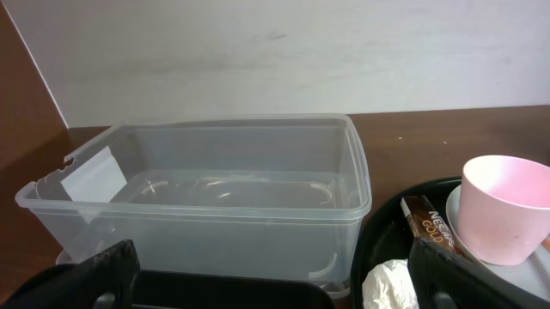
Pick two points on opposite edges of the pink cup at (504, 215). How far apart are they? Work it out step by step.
Physical size ~ 10.1 cm
Opposite edges: (504, 156), (504, 264)
Size in the image = 264 - 156 = 108 px
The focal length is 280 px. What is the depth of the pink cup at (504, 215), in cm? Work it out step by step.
Distance from the camera = focal length * physical size / size in the image = 280 * 10.1 / 108 = 26.2 cm
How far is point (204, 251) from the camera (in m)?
0.25
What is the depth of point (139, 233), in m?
0.24
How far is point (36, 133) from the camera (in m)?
0.59
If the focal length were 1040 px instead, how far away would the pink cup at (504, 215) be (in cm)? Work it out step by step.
Distance from the camera = focal length * physical size / size in the image = 1040 * 10.1 / 108 = 97.3 cm
